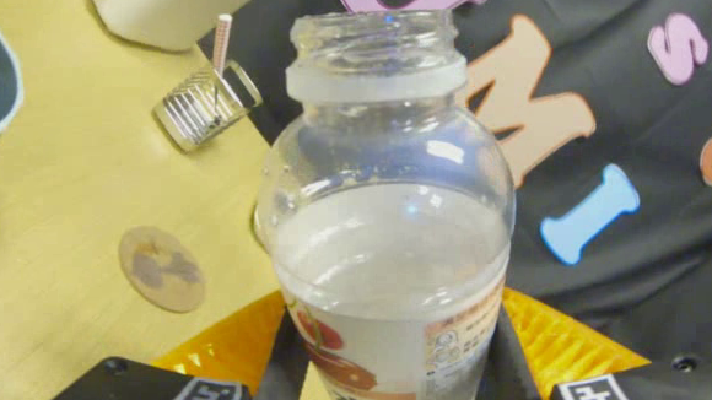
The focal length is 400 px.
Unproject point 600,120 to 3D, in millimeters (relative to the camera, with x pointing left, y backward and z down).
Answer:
(-581, -813, -197)

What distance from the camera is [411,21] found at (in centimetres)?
7.5

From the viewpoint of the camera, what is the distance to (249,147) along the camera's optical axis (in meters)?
0.628

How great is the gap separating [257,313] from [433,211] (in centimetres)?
7.9

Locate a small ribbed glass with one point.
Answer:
(203, 104)

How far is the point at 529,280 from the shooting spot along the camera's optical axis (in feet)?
2.834

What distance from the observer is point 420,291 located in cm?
8.7

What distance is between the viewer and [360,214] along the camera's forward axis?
8.6 cm

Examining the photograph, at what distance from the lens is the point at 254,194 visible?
20.78 inches

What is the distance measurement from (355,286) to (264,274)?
1.120 feet

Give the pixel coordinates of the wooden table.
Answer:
(41,166)

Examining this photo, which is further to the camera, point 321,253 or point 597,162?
point 597,162

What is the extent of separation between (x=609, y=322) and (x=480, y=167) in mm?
1118

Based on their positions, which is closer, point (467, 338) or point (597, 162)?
point (467, 338)

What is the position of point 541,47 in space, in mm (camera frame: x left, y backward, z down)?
(-420, -778, -388)

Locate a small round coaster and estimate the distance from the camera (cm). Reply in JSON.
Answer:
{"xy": [162, 269], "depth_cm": 28.4}

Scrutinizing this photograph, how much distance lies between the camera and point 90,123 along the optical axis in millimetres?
310

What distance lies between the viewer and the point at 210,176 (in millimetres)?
458

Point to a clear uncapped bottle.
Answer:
[388, 227]

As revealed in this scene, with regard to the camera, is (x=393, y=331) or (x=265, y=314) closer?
(x=393, y=331)

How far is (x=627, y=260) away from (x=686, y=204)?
0.278 metres
